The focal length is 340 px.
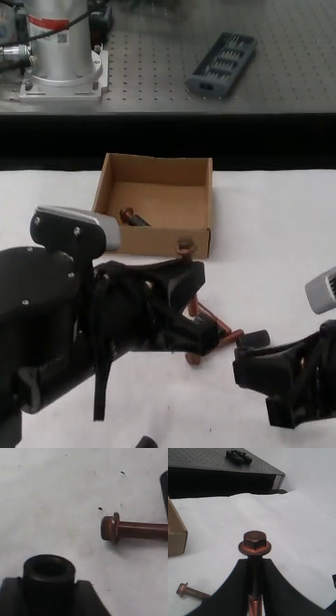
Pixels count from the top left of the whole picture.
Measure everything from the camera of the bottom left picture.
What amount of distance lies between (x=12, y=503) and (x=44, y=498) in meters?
0.03

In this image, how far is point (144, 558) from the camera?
0.711ft

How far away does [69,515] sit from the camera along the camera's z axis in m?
0.25

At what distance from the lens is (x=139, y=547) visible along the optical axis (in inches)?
8.69

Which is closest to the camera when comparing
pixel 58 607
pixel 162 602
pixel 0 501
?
pixel 58 607

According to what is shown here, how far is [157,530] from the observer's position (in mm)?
211

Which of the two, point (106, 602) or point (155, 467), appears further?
point (155, 467)

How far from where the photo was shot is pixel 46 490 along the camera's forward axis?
26.5cm

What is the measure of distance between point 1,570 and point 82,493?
8.2 centimetres

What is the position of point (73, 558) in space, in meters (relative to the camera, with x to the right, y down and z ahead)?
(-0.007, 0.018, 0.229)

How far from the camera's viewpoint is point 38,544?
0.24 m

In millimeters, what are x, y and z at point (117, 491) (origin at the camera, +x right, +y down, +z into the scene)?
(24, -29, 245)

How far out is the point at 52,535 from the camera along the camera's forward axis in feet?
0.80

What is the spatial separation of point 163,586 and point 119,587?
2.5 centimetres

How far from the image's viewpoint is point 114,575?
0.710ft

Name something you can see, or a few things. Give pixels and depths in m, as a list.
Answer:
- sleeve (48, 608): 0.107 m

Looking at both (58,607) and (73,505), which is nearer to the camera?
(58,607)

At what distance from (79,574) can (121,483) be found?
0.07 meters
